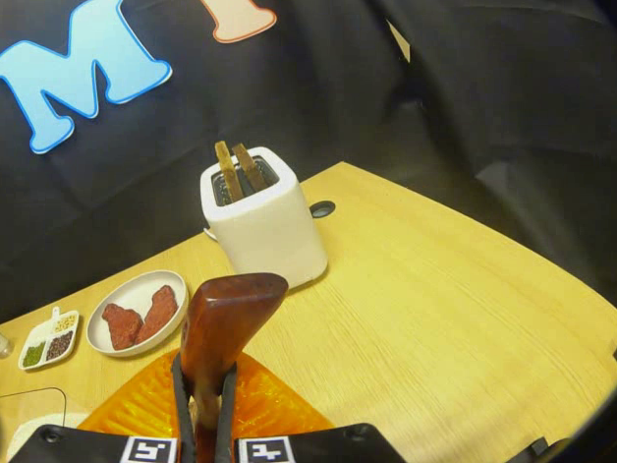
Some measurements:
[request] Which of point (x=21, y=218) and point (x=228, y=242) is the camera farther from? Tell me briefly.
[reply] Of point (x=21, y=218) and point (x=228, y=242), the one with the larger depth is point (x=21, y=218).
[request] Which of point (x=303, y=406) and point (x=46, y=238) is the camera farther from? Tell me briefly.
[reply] Of point (x=303, y=406) and point (x=46, y=238), the one with the larger depth is point (x=46, y=238).
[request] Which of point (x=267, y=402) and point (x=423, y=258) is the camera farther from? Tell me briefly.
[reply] Of point (x=267, y=402) and point (x=423, y=258), the one with the larger depth is point (x=423, y=258).
